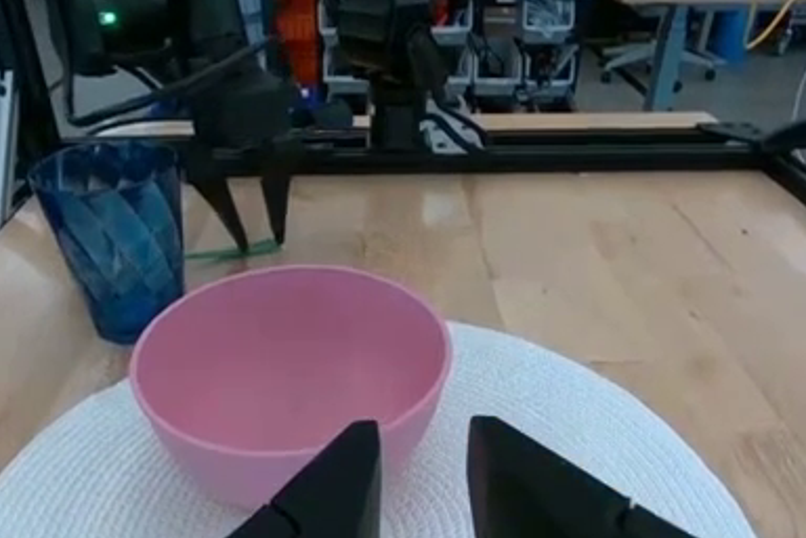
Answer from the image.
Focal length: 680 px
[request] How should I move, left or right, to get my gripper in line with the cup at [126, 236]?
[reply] left
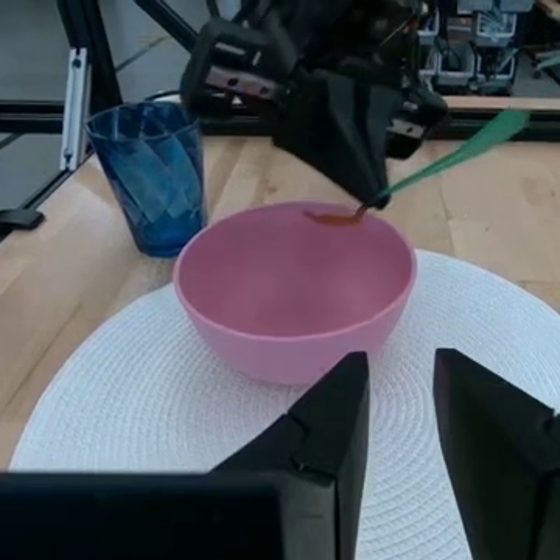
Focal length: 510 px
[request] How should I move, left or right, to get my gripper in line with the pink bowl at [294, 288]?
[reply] left
